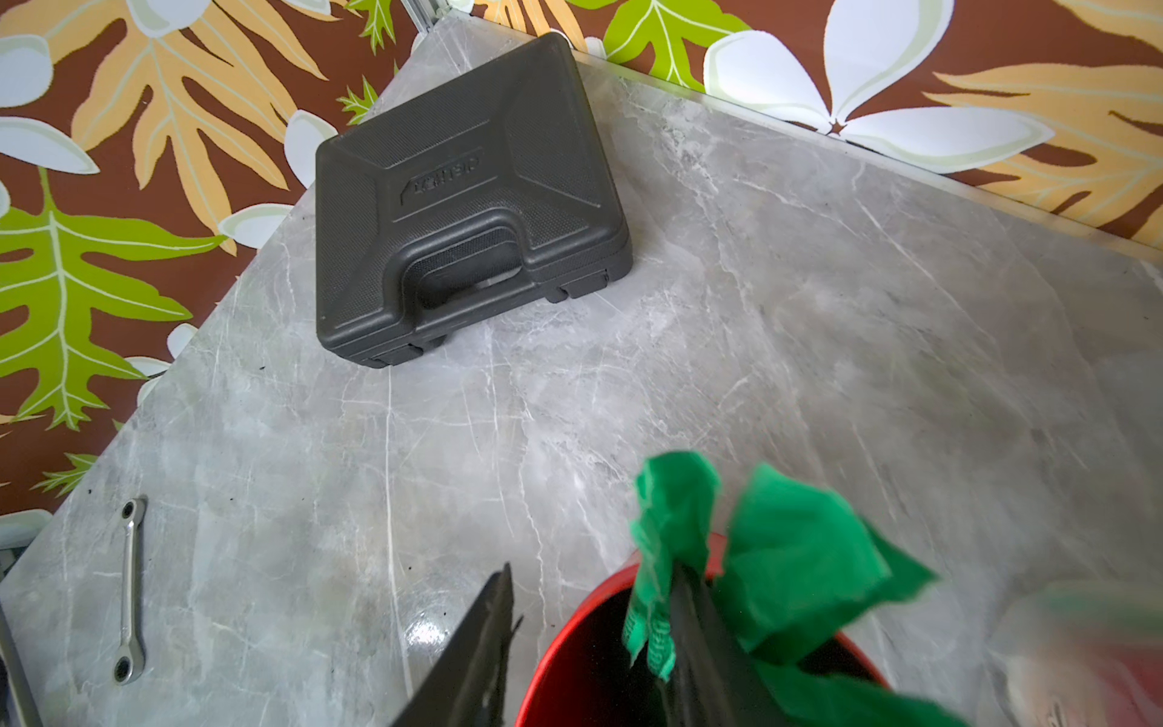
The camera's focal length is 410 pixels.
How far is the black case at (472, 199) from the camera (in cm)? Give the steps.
Real span ≈ 22.5 cm
Opposite edges: (316, 257), (602, 151)
Span in the image = √((602 - 316)² + (257 - 151)²) = 305 px
Distance from the camera = focal length × real span / span in the image = 410 × 22.5 / 305 = 30.2 cm
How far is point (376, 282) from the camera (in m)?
0.287
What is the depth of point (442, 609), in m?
0.279
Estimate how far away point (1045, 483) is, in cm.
21.8
